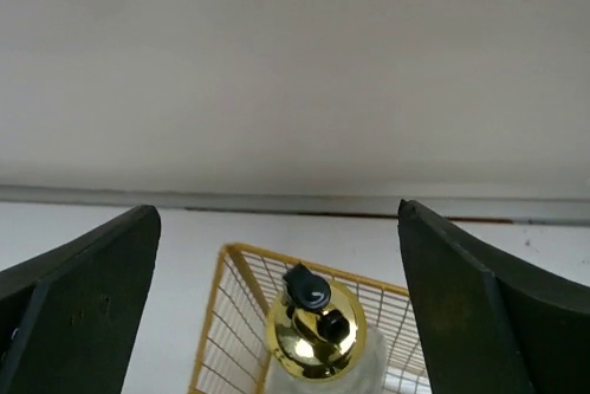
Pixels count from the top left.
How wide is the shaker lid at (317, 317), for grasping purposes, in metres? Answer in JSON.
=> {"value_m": 0.036}
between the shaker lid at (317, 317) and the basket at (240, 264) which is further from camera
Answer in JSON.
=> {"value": "basket"}
